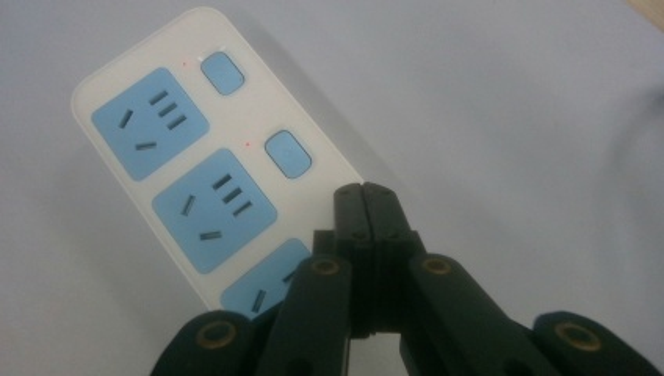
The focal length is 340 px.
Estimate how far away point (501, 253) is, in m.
0.15
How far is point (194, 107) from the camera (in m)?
0.13
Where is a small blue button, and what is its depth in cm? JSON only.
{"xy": [284, 149], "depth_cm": 12.6}
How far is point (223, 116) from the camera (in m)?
0.13
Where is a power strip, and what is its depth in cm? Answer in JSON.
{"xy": [229, 168], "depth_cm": 12.4}
